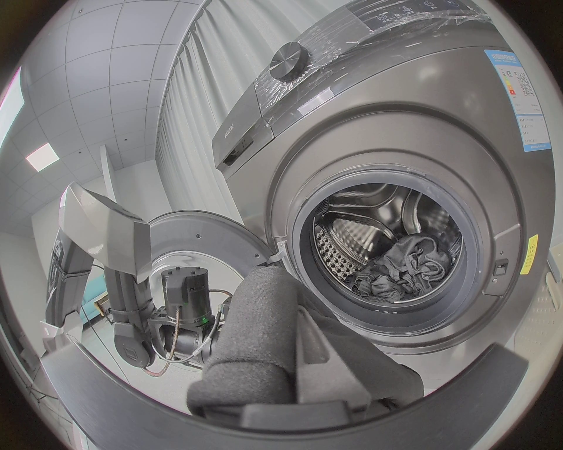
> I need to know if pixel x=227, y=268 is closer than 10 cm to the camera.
No
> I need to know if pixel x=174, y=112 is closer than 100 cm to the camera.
No
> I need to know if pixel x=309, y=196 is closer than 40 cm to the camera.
Yes
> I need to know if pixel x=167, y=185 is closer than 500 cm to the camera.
Yes
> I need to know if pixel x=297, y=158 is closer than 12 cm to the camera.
No
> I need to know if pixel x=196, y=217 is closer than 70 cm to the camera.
Yes
